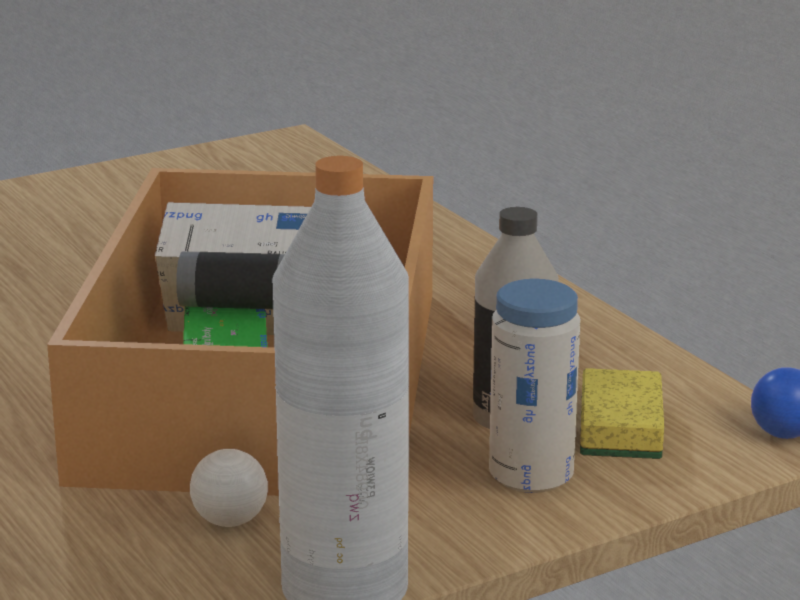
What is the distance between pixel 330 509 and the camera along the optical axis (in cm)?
123.4

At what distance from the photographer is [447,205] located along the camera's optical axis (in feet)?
13.607

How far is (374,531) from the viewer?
49.10 inches

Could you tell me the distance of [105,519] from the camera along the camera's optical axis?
1.388 meters

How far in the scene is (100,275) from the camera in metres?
1.506

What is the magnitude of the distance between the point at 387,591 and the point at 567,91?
12.221ft

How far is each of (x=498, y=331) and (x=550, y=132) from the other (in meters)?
3.259

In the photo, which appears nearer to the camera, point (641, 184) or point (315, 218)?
point (315, 218)

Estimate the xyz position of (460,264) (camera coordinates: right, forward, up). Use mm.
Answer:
(59, 1829, 35)

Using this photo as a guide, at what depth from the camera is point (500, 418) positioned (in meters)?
1.406

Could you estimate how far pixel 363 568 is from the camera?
49.42 inches

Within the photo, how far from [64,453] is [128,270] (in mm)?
235

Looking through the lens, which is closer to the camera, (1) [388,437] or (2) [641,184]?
(1) [388,437]

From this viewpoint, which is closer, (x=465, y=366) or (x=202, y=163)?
(x=465, y=366)

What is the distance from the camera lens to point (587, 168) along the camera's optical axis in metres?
4.364

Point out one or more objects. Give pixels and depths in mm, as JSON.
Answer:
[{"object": "bottle", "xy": [342, 399], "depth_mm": 1201}]

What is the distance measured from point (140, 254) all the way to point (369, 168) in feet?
1.570

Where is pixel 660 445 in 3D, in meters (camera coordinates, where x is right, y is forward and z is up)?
(0.204, 1.467, -0.114)
